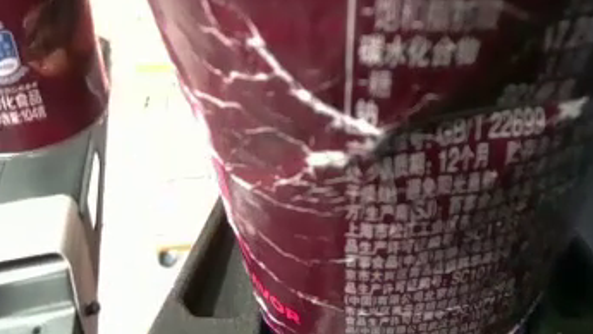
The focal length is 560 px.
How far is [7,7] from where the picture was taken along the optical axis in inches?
7.48

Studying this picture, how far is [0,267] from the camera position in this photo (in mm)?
397

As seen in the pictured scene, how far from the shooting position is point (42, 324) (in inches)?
15.43

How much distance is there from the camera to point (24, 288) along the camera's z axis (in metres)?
0.394

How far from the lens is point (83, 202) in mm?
443

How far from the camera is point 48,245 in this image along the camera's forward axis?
1.313ft

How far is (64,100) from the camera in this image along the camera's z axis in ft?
0.719

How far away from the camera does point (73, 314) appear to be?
0.397 m
